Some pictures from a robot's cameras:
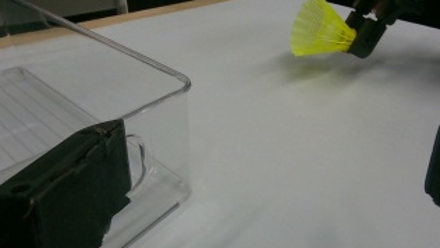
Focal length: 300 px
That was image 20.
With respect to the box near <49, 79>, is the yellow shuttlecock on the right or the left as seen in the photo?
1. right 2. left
1.
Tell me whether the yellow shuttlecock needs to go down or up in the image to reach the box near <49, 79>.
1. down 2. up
1.
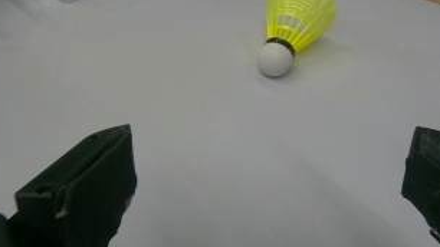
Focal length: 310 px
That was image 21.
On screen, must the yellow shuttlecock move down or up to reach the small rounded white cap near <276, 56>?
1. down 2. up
1.
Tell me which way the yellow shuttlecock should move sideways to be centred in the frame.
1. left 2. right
1.
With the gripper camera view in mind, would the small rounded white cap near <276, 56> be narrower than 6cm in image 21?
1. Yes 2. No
1.
